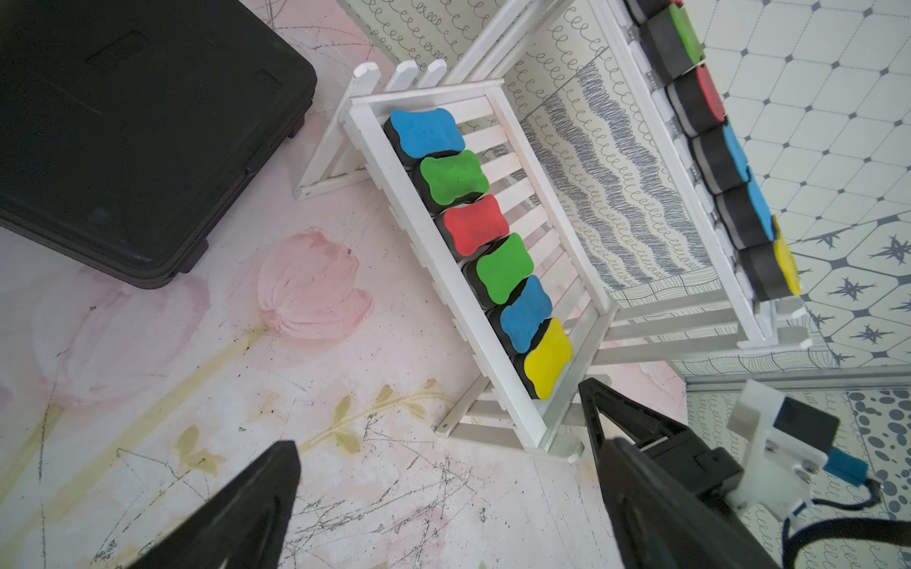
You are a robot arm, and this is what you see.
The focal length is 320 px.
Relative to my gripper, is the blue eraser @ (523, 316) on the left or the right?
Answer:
right
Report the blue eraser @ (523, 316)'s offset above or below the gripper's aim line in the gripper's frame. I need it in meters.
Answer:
down by 0.057
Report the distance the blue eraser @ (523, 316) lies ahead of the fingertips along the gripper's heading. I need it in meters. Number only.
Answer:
0.158
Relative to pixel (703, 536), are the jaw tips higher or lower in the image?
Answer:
higher
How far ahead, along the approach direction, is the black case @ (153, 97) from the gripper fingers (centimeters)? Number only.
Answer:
18.8
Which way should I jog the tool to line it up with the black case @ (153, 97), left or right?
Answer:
left
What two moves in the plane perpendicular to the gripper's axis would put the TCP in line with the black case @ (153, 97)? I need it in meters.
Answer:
left by 0.206 / up by 0.092
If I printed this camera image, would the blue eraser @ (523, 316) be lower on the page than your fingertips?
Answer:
no
